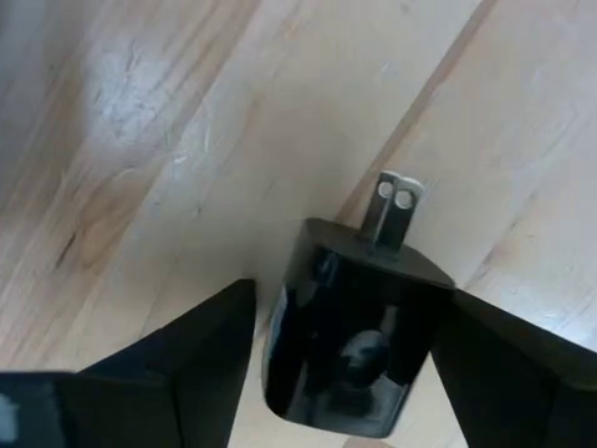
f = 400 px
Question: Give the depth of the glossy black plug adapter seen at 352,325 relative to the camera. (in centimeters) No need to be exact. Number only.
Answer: 8

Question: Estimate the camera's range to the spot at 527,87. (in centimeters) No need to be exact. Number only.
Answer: 9

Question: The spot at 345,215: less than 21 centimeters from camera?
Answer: Yes

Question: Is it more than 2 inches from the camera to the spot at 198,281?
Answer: Yes

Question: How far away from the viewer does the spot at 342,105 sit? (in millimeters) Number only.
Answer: 88

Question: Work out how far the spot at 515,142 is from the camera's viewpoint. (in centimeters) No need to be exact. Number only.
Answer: 9

